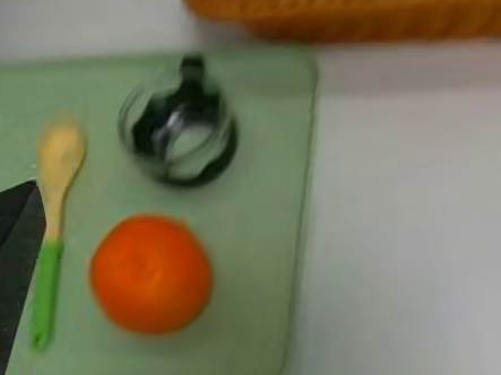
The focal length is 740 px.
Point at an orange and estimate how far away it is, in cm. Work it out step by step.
Location: (149, 272)
Edge pixels: (89, 275), (212, 275)
Size in pixels = 212 - 89 = 123 px
Actual size ≈ 7.2 cm
Depth = focal length * actual size / size in pixels = 740 * 7.2 / 123 = 43.3 cm
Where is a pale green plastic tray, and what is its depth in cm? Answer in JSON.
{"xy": [205, 368], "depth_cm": 45.9}
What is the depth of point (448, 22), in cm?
48.1
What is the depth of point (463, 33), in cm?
49.5
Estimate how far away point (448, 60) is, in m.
0.501
